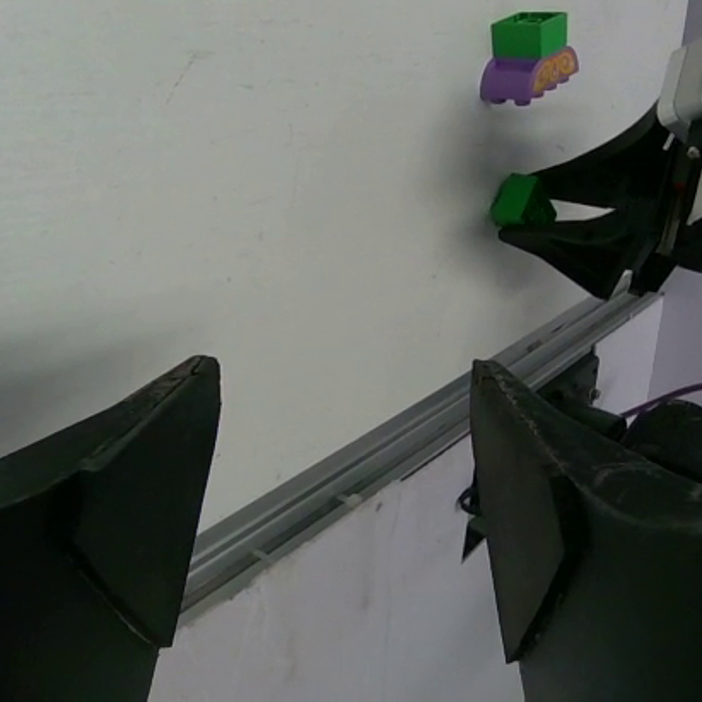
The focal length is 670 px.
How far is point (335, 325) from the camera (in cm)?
34.6
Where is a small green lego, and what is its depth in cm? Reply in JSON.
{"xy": [521, 202], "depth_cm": 42.2}
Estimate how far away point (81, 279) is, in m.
0.235
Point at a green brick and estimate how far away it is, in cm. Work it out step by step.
Position in the image: (525, 35)
Opposite edges: (492, 35), (566, 35)
Apparent size = 566 − 492 = 74 px
Physical size ≈ 4.2 cm
Distance from the camera = focal length × physical size / apparent size = 670 × 4.2 / 74 = 38.0 cm
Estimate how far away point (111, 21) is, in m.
0.220
